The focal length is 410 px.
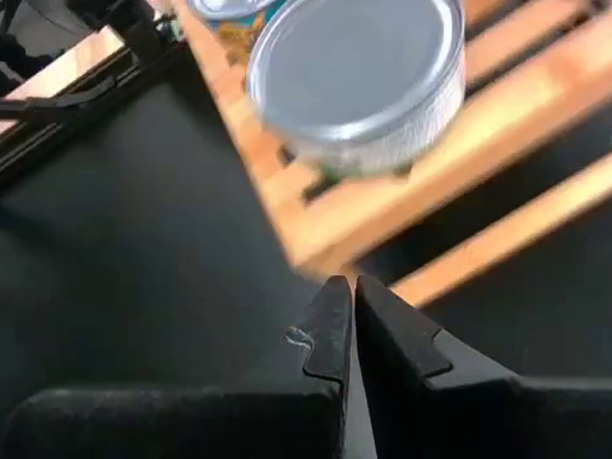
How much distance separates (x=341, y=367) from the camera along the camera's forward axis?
0.063 meters

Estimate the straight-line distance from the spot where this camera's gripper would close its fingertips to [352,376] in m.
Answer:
0.224

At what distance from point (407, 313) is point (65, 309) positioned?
1.551ft

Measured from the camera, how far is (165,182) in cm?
46.8

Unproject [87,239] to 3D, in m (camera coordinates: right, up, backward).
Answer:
(-0.251, -0.011, -0.484)

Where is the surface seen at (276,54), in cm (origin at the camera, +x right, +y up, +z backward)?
(-1.2, 7.3, -17.2)

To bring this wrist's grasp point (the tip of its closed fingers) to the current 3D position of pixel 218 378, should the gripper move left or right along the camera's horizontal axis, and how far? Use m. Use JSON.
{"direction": "left", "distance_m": 0.088}

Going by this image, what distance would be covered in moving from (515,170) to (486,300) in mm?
107

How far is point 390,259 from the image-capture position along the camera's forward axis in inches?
13.16

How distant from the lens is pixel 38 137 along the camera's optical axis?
57.6 centimetres

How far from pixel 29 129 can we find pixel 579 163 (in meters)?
0.665

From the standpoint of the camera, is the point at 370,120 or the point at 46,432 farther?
the point at 370,120

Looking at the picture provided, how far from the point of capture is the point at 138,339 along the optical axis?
0.403m

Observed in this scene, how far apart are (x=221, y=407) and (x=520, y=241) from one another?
30.7cm

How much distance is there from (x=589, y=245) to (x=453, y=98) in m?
0.208

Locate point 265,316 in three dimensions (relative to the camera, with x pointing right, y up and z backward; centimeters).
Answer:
(-3.4, -7.5, -35.9)

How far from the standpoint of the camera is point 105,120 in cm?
55.9

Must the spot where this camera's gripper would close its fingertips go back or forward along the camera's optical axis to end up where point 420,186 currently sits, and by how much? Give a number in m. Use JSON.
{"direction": "forward", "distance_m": 0.056}

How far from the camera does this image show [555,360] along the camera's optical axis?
0.872ft

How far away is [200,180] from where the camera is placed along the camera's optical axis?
0.448 m

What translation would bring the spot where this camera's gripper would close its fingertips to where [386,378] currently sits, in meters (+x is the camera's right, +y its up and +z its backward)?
(0.001, -0.009, 0.034)

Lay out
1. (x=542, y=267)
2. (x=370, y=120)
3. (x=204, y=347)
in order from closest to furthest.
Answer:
(x=370, y=120)
(x=542, y=267)
(x=204, y=347)

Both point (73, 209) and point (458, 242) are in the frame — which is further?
point (73, 209)

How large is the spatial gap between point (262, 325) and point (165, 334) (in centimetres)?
10.2

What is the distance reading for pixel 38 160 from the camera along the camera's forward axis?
1.920ft

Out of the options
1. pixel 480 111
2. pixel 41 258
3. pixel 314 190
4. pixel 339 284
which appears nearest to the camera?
pixel 339 284

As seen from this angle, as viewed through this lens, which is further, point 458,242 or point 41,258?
point 41,258
